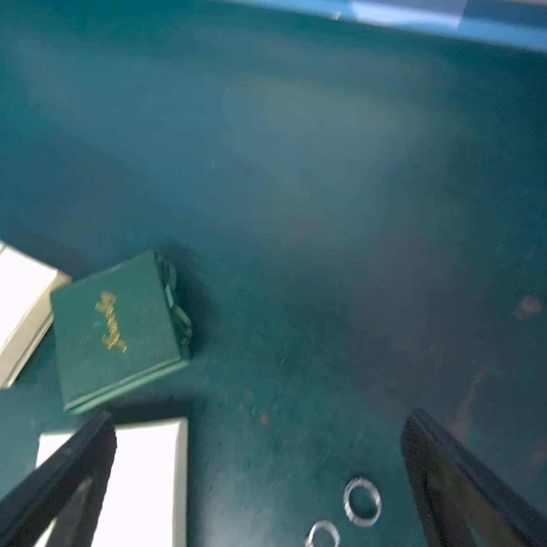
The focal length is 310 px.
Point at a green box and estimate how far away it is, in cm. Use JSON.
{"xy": [122, 325], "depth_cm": 22.6}
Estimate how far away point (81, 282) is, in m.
0.243
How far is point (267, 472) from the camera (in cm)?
21.5
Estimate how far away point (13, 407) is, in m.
0.242
